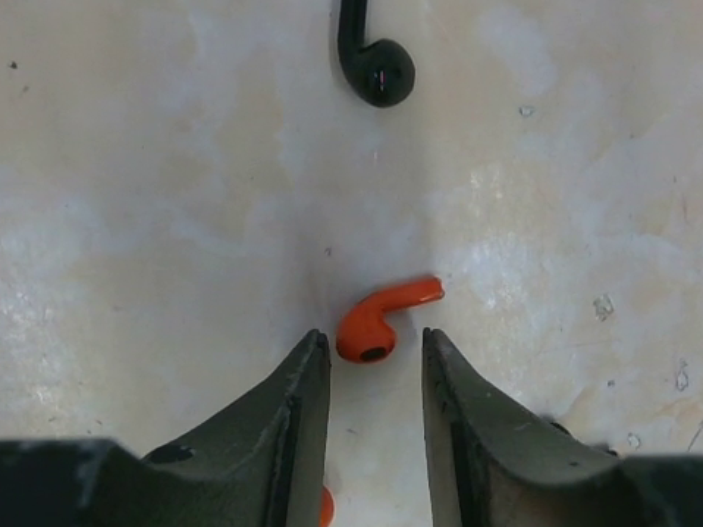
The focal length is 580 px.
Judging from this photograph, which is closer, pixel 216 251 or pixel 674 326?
pixel 216 251

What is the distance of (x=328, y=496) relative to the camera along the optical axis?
6.30 inches

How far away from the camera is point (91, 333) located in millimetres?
143

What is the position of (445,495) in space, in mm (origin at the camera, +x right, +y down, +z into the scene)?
(15, 36, 87)

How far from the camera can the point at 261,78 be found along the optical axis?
0.451 ft

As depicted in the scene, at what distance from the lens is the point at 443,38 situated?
0.142m

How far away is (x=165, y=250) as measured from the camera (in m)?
0.142

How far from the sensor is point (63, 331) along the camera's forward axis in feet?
0.466

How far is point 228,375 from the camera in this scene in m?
0.151

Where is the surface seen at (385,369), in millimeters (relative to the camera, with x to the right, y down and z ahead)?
(9, 29, 157)

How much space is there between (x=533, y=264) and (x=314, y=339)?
6.5 cm

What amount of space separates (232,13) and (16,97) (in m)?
0.052

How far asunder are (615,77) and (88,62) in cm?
13.2

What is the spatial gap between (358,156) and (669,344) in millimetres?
112

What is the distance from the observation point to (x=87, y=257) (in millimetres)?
139

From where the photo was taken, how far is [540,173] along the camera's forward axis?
153 mm

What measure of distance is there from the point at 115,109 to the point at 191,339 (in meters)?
0.058

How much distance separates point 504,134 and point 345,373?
0.076 m

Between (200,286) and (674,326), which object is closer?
(200,286)

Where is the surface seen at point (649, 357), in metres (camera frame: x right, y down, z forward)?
(0.091, 0.029, 0.170)
